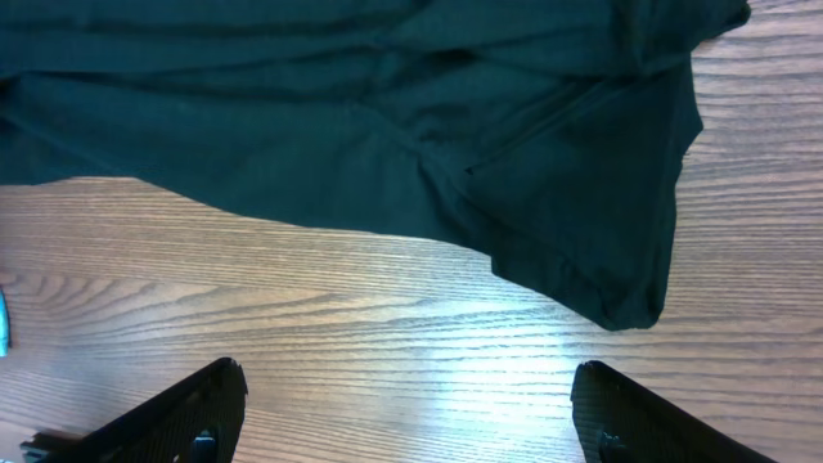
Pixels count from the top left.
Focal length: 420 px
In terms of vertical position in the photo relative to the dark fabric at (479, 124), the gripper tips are further down.
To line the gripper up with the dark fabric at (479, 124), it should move 4 centimetres to the right and 2 centimetres up.
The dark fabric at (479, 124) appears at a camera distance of 25 centimetres.
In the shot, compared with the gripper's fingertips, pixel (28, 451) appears lower.
